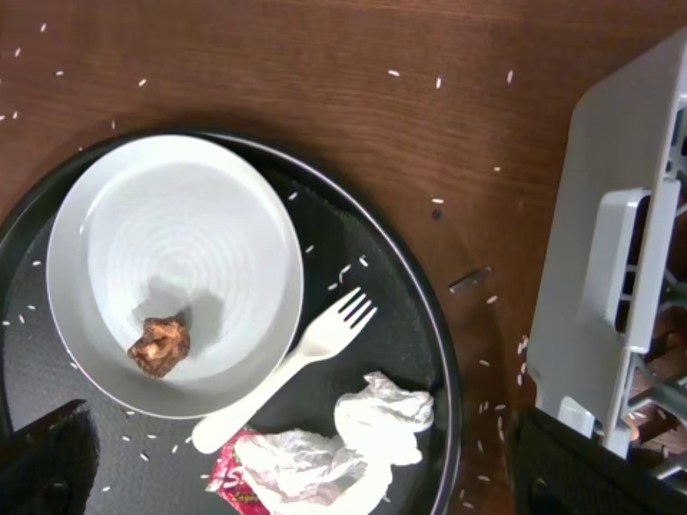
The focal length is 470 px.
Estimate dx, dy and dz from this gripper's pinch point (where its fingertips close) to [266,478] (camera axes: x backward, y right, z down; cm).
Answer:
(-19.9, -3.9, 10.7)

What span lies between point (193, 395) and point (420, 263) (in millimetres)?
175

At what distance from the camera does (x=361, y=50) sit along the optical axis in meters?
0.298

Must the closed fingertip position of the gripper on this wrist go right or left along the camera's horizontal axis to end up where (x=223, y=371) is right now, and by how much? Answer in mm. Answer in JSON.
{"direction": "left", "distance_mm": 72}

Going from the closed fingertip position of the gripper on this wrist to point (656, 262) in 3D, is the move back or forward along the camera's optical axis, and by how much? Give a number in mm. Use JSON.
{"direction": "forward", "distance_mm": 93}

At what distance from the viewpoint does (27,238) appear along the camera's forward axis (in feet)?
1.076

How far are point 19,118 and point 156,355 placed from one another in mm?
219

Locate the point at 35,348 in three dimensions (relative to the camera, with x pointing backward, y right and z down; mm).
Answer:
(-336, -239, 71)

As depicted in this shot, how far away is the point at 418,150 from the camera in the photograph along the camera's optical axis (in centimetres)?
29.5

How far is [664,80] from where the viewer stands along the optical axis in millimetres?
192

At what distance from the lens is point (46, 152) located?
0.332 meters

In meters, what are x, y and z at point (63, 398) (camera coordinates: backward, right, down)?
(-0.334, -0.214, 0.108)

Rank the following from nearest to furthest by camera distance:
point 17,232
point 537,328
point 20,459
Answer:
1. point 20,459
2. point 537,328
3. point 17,232

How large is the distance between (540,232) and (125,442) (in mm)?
318

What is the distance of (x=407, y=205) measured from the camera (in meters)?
0.298

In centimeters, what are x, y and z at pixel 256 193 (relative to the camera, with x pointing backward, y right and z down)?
(-29.6, -5.6, -4.1)

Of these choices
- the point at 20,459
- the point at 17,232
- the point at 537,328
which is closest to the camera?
the point at 20,459

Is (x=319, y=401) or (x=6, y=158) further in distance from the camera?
(x=6, y=158)

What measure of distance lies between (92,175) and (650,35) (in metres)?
0.350

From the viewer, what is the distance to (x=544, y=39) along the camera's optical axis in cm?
28.4

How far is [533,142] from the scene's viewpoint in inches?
11.28

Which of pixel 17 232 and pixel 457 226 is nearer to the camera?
pixel 457 226

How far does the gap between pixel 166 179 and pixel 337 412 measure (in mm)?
192

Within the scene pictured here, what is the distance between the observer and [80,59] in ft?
1.067

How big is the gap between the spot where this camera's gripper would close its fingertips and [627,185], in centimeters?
18.3

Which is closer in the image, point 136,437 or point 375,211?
point 375,211

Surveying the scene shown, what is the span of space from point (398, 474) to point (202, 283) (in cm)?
17.7
